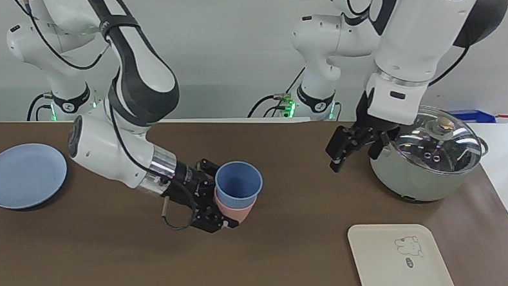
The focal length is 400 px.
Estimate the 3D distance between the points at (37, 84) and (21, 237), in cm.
110.6
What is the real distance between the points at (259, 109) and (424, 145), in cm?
57.5
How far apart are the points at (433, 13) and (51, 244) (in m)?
0.894
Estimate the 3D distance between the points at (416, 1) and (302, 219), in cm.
62.1
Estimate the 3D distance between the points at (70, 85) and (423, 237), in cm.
109.3
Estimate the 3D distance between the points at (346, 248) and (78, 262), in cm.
66.3
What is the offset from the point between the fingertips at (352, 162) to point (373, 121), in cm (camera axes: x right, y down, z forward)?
-1.3, -5.6, -11.7
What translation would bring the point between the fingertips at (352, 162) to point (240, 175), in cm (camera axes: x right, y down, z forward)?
-21.4, 2.4, 0.4
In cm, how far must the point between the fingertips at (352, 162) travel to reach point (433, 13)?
30.7
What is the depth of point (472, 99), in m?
2.042
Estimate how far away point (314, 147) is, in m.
1.194
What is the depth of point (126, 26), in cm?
64.4
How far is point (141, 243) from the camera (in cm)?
99.2
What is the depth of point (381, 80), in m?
0.580
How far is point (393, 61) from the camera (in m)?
0.562
